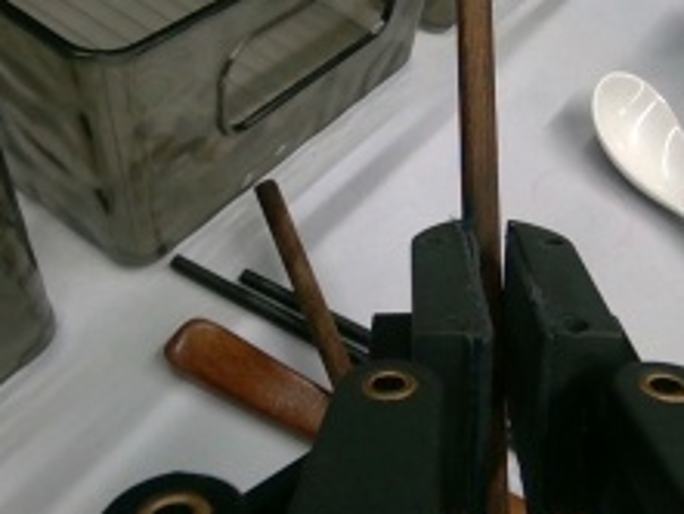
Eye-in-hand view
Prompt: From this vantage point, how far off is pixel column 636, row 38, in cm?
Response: 31.7 cm

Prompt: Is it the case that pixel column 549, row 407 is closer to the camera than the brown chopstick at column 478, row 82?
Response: Yep

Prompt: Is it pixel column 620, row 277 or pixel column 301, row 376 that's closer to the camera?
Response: Pixel column 301, row 376

